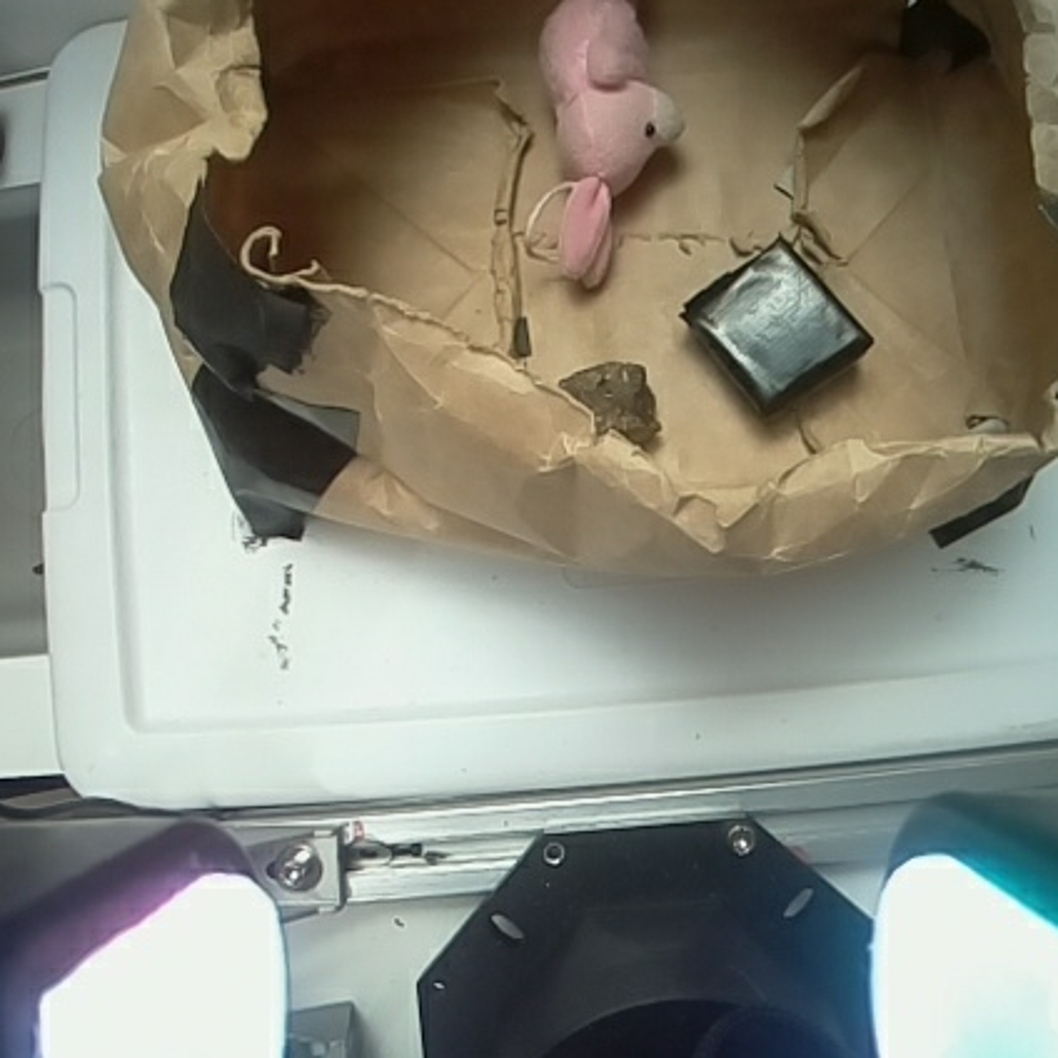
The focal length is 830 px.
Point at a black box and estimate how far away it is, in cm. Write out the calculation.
Position in the image: (779, 325)
Edges: (731, 272), (820, 382)
Size in the image = √((820 - 731)² + (382 - 272)²) = 141 px
Physical size ≈ 4.7 cm
Distance from the camera = focal length · physical size / size in the image = 830 · 4.7 / 141 = 27.7 cm
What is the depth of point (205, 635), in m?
0.280
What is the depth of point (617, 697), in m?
0.277
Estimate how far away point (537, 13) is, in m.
0.283
